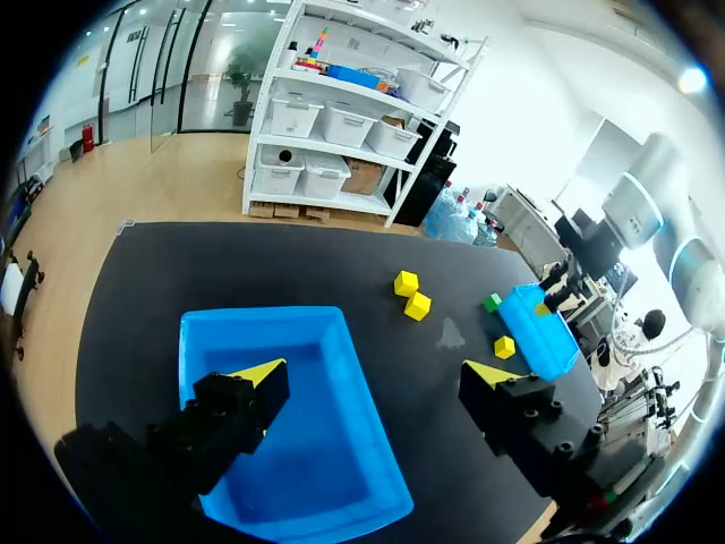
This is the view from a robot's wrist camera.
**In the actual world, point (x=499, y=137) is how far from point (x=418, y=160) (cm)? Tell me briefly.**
The segment joining point (x=499, y=137) and point (x=418, y=160) has a length of 135.0 cm.

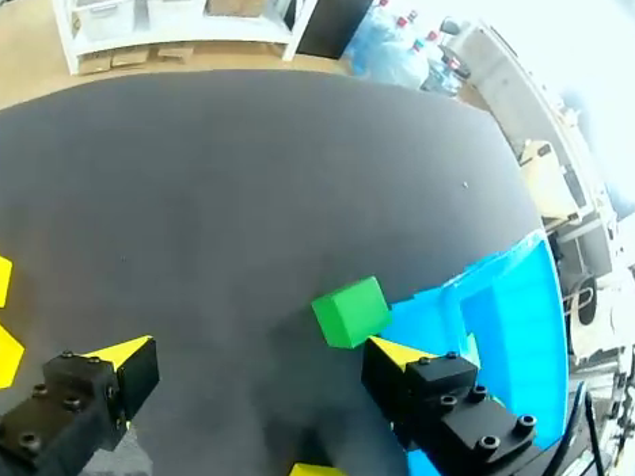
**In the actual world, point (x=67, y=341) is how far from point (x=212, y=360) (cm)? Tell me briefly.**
The segment joining point (x=67, y=341) and point (x=212, y=360) has a length of 8.4 cm.

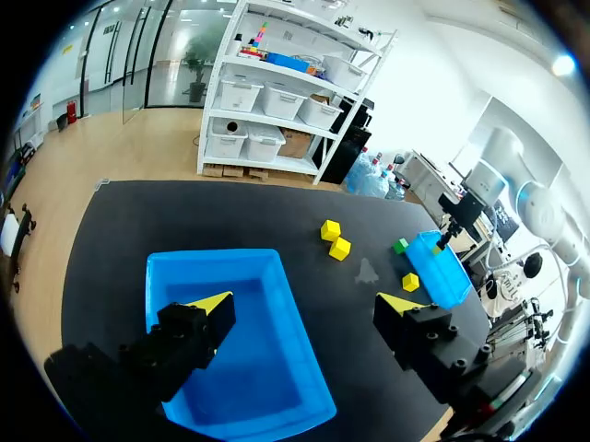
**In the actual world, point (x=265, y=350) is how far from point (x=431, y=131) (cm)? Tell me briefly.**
The segment joining point (x=265, y=350) and point (x=431, y=131) has a length of 337.5 cm.

